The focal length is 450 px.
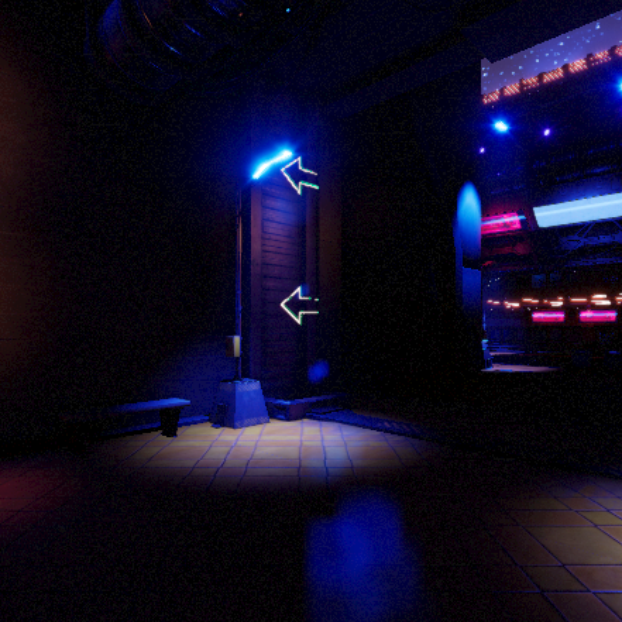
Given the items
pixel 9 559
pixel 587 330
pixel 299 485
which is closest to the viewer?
pixel 9 559

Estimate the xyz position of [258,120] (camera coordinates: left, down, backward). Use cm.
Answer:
(142, -513, -1244)

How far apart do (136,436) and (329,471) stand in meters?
4.65

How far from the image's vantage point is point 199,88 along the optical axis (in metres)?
11.6

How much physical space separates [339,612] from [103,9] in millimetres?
11903

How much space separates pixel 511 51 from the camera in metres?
11.0

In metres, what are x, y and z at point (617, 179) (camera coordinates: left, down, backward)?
(-14.37, -6.09, -21.51)

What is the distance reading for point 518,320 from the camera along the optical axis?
38.8m

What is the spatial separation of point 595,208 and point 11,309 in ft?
81.1

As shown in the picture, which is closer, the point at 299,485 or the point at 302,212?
the point at 299,485

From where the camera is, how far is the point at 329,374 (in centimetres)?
1407

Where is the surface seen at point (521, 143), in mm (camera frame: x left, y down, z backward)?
(-11126, -8810, -24314)

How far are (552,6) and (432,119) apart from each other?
13623mm

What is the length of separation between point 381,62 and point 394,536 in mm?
11598

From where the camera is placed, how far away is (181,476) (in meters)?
7.01

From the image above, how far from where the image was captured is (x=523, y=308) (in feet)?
126

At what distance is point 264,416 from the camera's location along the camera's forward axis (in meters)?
10.9

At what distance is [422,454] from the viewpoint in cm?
819

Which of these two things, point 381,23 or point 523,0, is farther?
point 381,23

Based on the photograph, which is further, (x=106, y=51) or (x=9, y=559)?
(x=106, y=51)

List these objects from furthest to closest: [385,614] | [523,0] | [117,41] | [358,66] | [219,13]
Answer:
[358,66], [523,0], [117,41], [219,13], [385,614]

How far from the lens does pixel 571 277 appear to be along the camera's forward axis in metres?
36.9

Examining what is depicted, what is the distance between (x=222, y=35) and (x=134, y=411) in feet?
22.7
